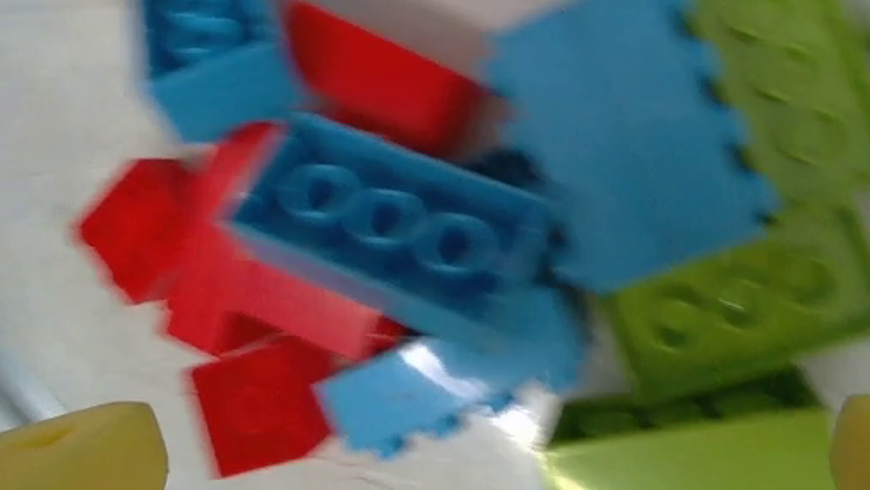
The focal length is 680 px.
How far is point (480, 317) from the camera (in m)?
0.134
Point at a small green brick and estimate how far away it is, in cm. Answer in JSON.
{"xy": [716, 322], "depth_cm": 16.2}
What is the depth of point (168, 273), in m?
0.191
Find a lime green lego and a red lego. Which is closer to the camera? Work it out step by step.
Lime green lego: at (798, 76), depth ≈ 15.8 cm
Red lego: at (262, 417), depth ≈ 17.9 cm
Comparison: 15.8 < 17.9
Closer: lime green lego
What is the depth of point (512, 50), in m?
0.152
